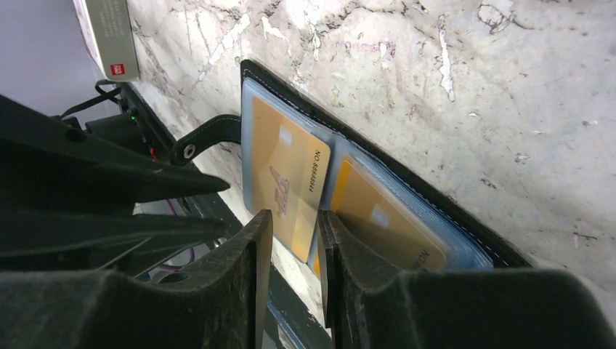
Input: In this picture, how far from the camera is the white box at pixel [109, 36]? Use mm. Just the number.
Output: 306
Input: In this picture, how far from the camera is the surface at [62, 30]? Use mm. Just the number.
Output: 527
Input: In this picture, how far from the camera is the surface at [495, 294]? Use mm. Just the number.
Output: 32
